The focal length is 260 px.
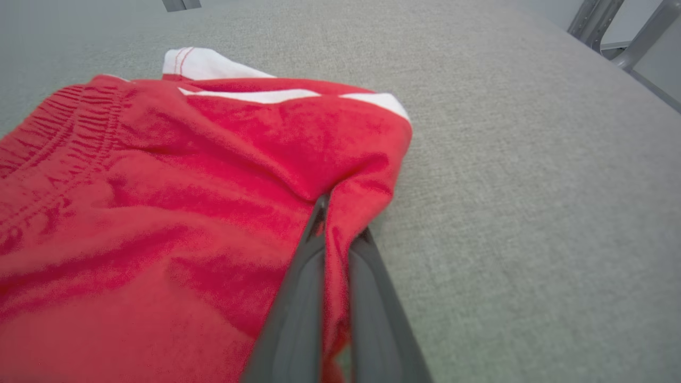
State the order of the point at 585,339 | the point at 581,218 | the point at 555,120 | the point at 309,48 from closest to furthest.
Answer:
the point at 585,339, the point at 581,218, the point at 555,120, the point at 309,48

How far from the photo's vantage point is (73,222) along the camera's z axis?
9.9cm

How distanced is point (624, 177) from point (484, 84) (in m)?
0.09

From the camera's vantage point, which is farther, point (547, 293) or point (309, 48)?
point (309, 48)

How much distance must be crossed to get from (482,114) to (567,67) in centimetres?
9.8

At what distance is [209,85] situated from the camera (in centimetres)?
13.1

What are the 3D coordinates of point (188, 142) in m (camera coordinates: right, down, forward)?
(-0.069, -0.021, 0.118)

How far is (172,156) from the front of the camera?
0.12 meters

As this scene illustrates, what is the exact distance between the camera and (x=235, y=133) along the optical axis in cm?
11.5

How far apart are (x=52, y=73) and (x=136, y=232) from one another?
211mm

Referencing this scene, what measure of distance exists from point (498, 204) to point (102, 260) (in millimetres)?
162

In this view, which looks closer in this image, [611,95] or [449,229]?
[449,229]

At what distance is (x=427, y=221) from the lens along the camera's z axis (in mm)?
112

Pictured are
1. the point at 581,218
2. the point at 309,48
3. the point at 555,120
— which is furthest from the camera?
the point at 309,48

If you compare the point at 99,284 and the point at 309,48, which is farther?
the point at 309,48

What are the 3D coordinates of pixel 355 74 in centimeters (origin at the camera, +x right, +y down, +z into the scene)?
(1.1, -7.6, 17.2)

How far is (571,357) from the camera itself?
0.279 ft

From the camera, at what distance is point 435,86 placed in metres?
0.17

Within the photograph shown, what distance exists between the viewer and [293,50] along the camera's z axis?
0.632 feet

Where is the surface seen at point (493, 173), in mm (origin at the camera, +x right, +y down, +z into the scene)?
(75, -8, 125)

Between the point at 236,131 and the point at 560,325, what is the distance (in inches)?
5.80

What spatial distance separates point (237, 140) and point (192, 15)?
0.752ft

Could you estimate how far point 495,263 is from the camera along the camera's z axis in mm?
102
